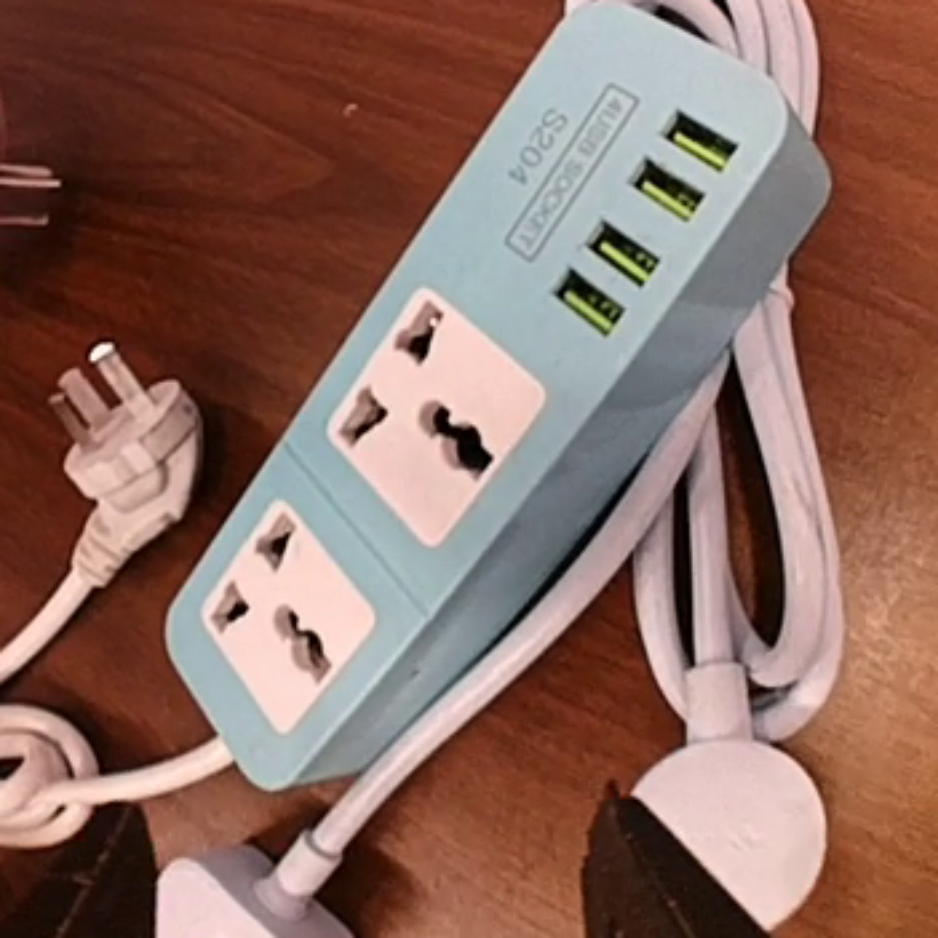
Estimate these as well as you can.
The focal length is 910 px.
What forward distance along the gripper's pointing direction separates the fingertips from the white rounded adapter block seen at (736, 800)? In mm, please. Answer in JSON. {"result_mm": 28}
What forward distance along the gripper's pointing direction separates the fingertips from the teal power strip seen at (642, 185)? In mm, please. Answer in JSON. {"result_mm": 86}
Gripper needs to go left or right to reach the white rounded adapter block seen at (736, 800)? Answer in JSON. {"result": "right"}
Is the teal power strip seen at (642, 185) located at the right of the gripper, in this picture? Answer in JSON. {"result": true}
